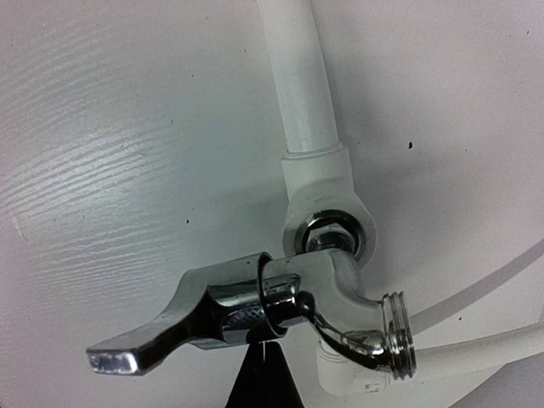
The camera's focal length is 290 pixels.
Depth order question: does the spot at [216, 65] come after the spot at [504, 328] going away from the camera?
no
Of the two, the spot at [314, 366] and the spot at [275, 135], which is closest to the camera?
the spot at [275, 135]
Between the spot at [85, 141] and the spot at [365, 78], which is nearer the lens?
the spot at [85, 141]
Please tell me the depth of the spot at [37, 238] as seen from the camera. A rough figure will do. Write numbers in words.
one hundred thirty-three millimetres
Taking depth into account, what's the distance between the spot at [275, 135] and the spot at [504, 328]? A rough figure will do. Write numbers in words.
three hundred seventy-five millimetres
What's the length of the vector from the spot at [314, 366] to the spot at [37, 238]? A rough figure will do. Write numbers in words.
two hundred six millimetres
